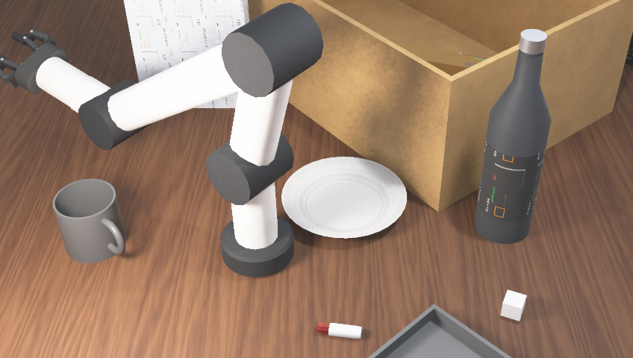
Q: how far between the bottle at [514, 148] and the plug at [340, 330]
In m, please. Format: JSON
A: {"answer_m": 0.311}
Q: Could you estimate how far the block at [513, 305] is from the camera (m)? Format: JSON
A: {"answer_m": 0.993}
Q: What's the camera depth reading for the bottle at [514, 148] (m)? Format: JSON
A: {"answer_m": 1.008}
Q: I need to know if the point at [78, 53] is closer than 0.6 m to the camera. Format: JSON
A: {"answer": false}
